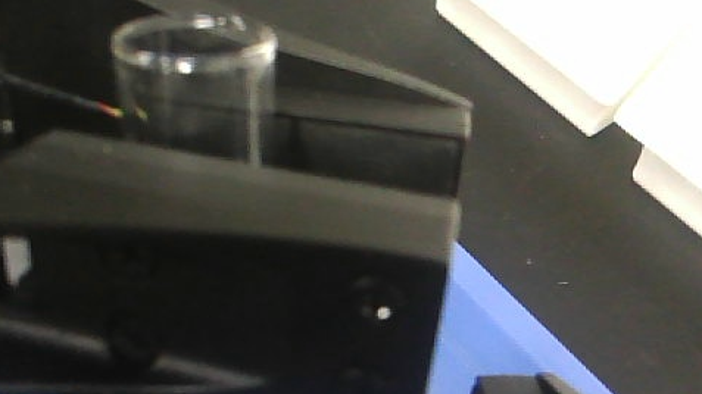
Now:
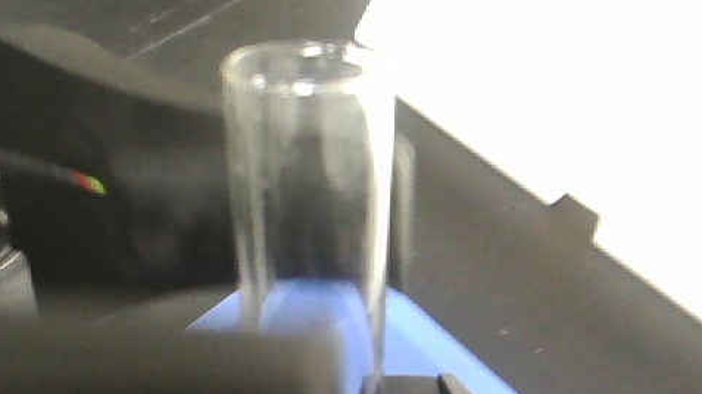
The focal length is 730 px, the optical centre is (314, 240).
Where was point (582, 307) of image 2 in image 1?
[613, 242]
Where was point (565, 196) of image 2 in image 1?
[611, 125]
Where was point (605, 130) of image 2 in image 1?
[660, 54]
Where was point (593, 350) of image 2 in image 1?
[621, 286]
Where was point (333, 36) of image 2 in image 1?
out of view
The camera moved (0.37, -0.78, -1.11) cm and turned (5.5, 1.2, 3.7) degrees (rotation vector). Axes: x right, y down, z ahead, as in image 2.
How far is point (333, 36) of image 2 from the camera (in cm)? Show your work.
In image 1: out of view, so can't triangulate
Depth by eye: about 53.2 cm
